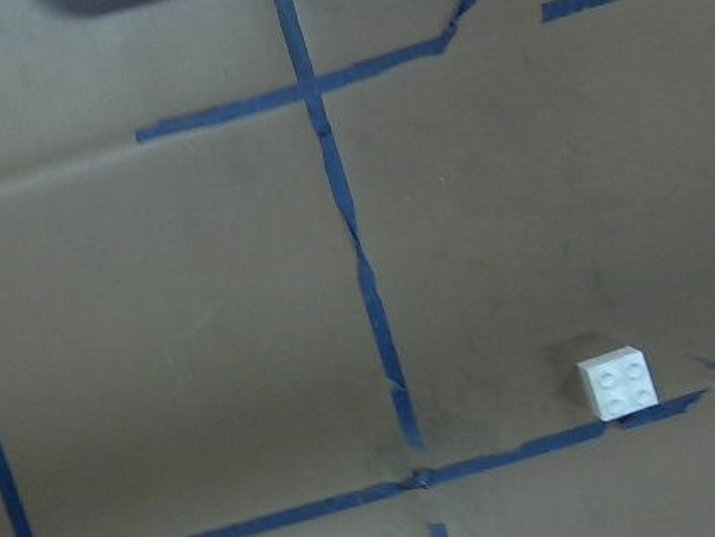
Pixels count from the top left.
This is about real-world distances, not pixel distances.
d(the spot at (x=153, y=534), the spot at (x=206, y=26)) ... 11.7 inches.
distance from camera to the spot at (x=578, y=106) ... 17.8 inches.
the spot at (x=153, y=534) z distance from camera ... 18.2 inches.
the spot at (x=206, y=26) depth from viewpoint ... 17.5 inches.
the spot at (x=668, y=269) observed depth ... 18.1 inches.
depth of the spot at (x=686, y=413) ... 18.4 inches.
